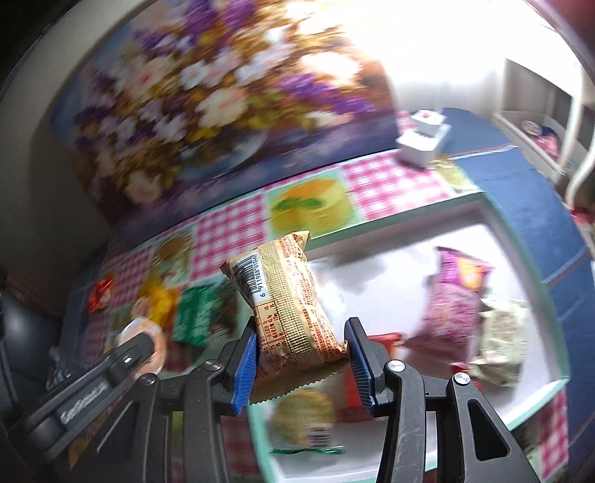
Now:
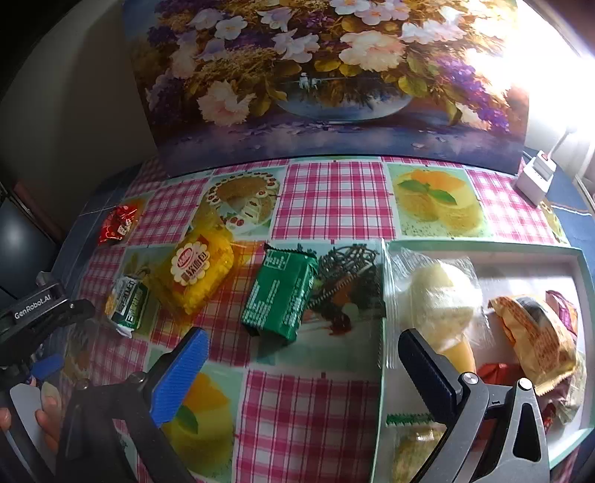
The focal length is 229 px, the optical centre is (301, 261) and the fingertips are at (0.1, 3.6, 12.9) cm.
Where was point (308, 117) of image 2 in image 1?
[198, 179]
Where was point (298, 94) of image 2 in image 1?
[187, 164]
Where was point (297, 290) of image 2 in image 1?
[198, 312]
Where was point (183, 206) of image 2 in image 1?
[140, 271]
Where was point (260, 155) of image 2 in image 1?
[179, 217]
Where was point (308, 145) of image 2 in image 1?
[207, 199]
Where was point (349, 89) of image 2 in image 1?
[217, 147]
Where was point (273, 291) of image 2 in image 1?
[187, 316]
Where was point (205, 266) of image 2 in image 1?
[150, 311]
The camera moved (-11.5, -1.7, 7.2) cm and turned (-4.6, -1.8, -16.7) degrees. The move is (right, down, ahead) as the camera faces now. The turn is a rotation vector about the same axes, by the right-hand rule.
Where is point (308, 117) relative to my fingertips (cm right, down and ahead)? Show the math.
Same point in image 1: (198, 179)
Lens distortion: too large to triangulate
Estimated depth ~ 24.7 cm
Right of the camera ~ 0.8 cm
Down from the camera ~ -18.3 cm
From the fingertips = (right, down, depth) - fingertips = (0.8, -18.3, 24.7) - (0.1, 3.6, 12.9) = (0.7, -21.9, 11.8) cm
Between the fingers? no
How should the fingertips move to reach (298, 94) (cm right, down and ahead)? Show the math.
Same point in image 1: (187, 164)
Lens distortion: too large to triangulate
Estimated depth ~ 22.6 cm
Right of the camera ~ -0.3 cm
Down from the camera ~ -20.5 cm
From the fingertips = (right, down, depth) - fingertips = (-0.3, -20.5, 22.6) - (0.1, 3.6, 12.9) = (-0.4, -24.1, 9.7) cm
Between the fingers? no
